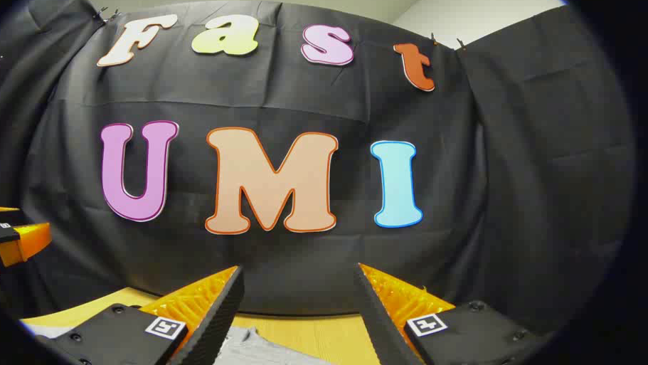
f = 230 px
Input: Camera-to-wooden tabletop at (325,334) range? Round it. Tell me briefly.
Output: The depth at the wooden tabletop at (325,334) is 52 cm.
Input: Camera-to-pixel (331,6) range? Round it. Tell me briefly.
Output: The depth at pixel (331,6) is 187 cm.
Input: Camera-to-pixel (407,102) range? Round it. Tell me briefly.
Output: The depth at pixel (407,102) is 83 cm.
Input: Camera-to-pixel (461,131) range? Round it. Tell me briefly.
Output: The depth at pixel (461,131) is 86 cm.
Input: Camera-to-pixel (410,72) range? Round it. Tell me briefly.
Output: The depth at pixel (410,72) is 87 cm.
